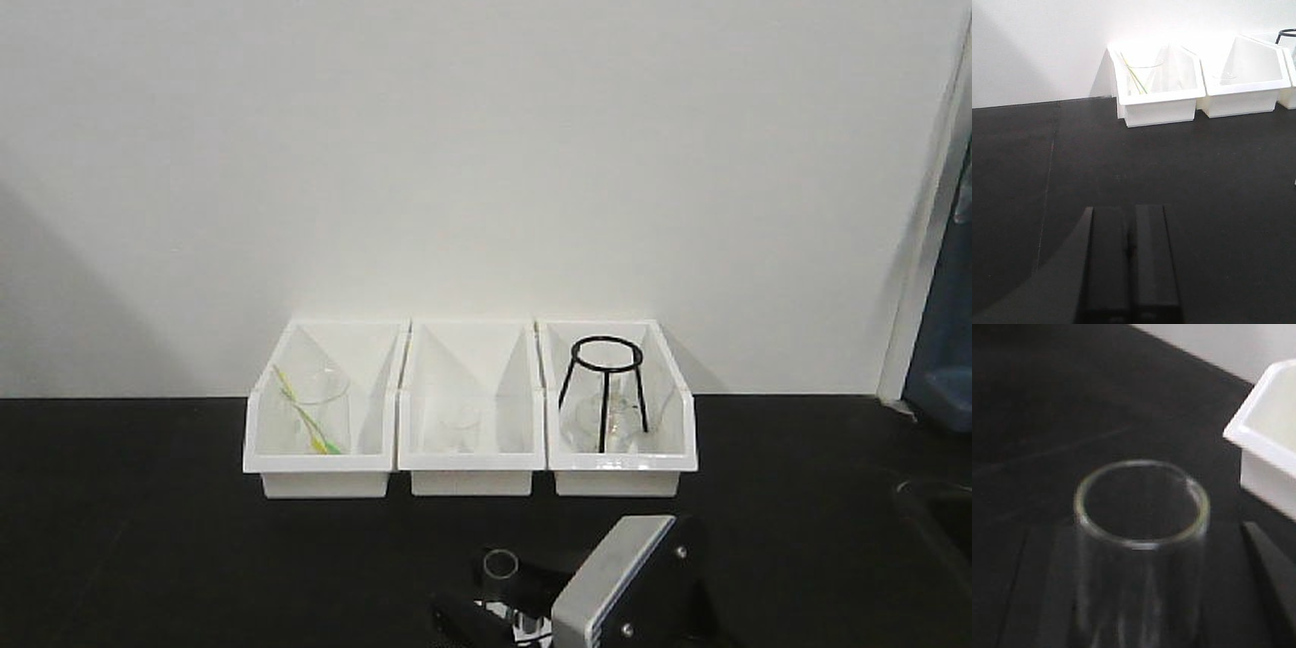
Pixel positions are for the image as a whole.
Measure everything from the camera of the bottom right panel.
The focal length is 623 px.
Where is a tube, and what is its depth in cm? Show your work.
Location: (1135, 604)
Endpoints: (1077, 591), (1200, 591)
Apparent size = 1200 - 1077 = 123 px
Real size: about 1.8 cm
Distance from the camera = focal length * real size / apparent size = 623 * 1.8 / 123 = 9.1 cm
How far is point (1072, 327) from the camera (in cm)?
102.4
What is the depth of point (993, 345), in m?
0.904
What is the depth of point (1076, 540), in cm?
10.3
